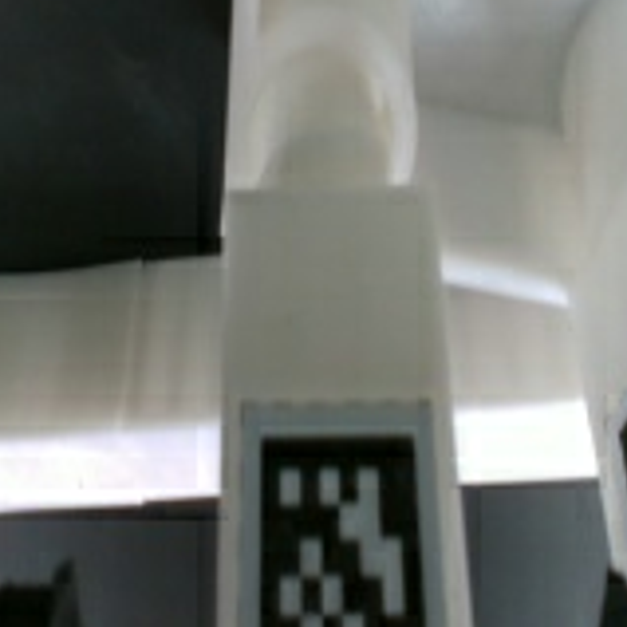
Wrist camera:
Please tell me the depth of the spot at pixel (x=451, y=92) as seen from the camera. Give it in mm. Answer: 131 mm from the camera.
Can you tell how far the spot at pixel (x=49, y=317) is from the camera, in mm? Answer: About 159 mm from the camera.
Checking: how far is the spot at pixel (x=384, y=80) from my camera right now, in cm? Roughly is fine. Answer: Around 10 cm.
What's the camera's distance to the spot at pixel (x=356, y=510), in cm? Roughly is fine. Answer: 7 cm from the camera.
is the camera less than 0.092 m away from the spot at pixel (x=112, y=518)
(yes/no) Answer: No.
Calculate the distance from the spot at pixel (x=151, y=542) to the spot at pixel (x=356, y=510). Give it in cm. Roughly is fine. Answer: approx 18 cm
